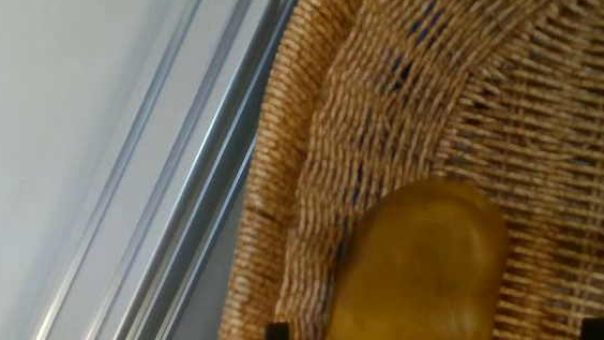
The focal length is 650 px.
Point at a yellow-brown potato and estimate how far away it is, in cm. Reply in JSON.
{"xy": [418, 314], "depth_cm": 21.1}
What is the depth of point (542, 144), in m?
0.25
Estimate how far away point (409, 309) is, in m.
0.21
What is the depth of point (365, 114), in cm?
24.9
